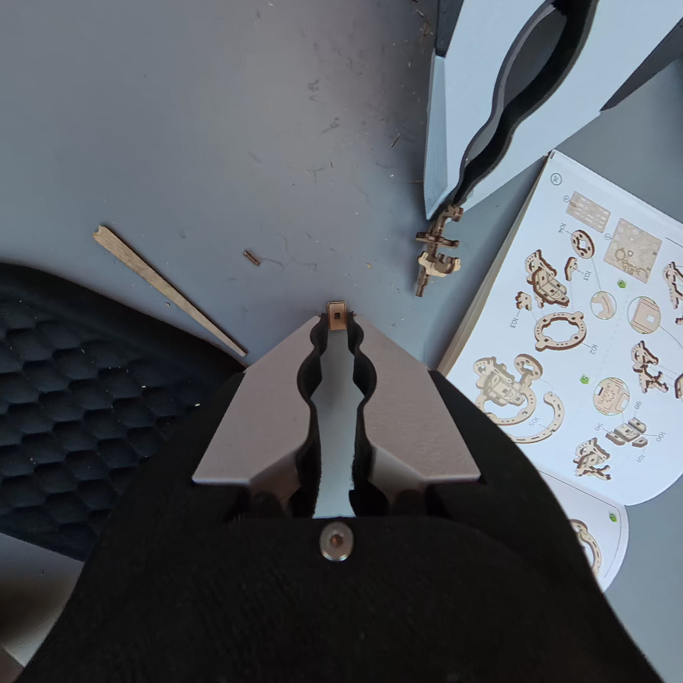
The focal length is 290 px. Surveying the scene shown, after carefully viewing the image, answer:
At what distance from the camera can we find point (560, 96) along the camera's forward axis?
3.75 inches

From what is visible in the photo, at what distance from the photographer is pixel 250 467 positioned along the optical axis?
0.218 ft

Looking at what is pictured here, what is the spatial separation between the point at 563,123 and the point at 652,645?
30.6 centimetres

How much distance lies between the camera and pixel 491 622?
41 mm

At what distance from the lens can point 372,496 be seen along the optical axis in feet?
0.530

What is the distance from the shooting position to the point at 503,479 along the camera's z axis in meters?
0.064

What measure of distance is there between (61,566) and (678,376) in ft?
1.169

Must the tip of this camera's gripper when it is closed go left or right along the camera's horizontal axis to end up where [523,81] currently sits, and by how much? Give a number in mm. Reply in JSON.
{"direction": "right", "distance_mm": 94}

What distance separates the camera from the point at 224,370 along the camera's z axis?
143 mm

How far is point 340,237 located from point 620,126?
15.9 cm

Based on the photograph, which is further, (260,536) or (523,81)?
(523,81)

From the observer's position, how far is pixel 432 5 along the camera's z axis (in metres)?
0.143

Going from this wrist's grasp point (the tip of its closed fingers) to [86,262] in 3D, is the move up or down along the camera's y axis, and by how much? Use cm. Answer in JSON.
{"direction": "up", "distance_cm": 2.8}

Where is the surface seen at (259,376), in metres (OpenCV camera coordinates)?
(-0.027, 0.011, 0.094)

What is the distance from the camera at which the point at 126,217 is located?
14.7 cm

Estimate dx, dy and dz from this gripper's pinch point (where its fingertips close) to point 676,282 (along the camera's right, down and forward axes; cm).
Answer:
(18.4, -1.9, 0.3)

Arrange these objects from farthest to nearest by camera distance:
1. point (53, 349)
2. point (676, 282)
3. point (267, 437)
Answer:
1. point (676, 282)
2. point (53, 349)
3. point (267, 437)

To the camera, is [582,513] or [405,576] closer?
[405,576]

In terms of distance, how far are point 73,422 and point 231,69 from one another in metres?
0.190

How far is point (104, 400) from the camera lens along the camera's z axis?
13.9 cm

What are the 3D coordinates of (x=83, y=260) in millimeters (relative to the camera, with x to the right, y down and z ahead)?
(-133, -42, 148)

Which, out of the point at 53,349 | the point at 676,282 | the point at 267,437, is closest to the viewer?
the point at 267,437

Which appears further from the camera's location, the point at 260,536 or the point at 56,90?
the point at 56,90

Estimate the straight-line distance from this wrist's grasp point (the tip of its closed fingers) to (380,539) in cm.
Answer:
11.4

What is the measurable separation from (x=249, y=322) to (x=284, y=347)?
0.183 feet

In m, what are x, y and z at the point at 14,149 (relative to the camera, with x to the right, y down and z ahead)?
(-0.161, -0.095, 0.141)
